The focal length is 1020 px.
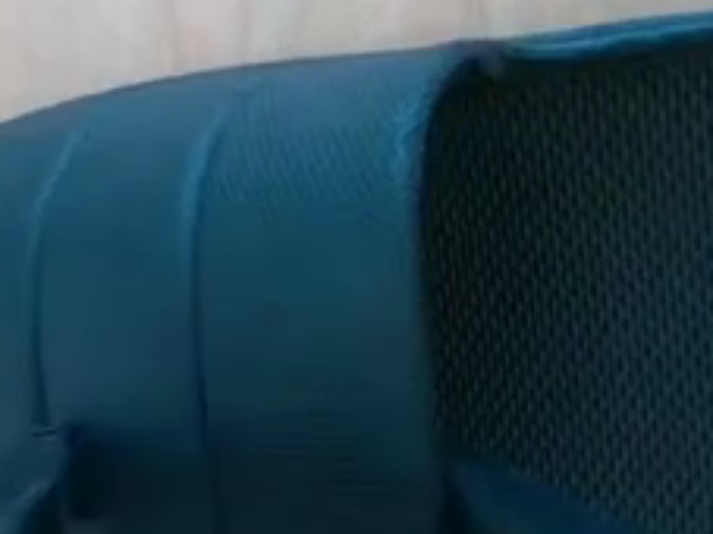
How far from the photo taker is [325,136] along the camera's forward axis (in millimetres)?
94

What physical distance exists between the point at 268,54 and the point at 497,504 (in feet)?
0.252

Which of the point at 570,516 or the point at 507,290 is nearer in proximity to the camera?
the point at 570,516

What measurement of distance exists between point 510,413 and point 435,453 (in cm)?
3.2

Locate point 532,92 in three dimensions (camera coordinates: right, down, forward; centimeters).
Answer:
(1.7, -1.8, 11.4)

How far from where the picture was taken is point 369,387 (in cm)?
8.8

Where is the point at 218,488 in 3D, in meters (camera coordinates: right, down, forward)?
(-0.013, 0.020, 0.092)

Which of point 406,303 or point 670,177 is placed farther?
point 670,177

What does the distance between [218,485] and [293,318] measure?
0.056 ft

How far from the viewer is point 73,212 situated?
9.9cm

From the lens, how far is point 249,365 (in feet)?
0.298

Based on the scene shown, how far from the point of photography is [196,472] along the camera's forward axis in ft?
0.303

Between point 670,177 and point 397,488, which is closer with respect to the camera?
point 397,488

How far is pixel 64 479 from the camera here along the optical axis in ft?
0.295

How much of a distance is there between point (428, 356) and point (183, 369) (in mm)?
22

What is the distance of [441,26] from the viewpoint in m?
0.139

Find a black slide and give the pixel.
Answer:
(422, 321)

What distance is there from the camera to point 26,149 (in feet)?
0.359
